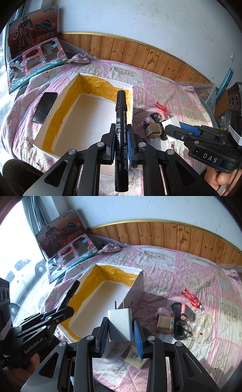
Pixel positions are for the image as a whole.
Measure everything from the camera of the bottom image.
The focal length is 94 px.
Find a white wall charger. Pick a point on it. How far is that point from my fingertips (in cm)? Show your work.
Where the fingertips would meet: pixel (120, 321), depth ≈ 12.9 cm
White wall charger: pixel (120, 324), depth ≈ 11.0 cm
Ahead = object depth - fingertip depth = 11.0 - 12.9 = -1.9 cm
Right of the fingertips ≈ 0.0 cm
Down from the fingertips ≈ -0.2 cm
Distance = √(ahead² + right² + down²) = √((-1.9)² + 0.0² + (-0.2)²) = 1.9 cm
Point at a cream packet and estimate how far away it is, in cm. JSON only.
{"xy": [135, 356], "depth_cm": 22.7}
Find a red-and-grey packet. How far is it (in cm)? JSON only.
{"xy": [187, 311], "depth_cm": 25.2}
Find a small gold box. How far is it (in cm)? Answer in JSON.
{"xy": [164, 323], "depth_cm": 25.0}
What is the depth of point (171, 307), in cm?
31.1
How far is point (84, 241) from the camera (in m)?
0.666
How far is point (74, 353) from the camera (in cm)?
6.3
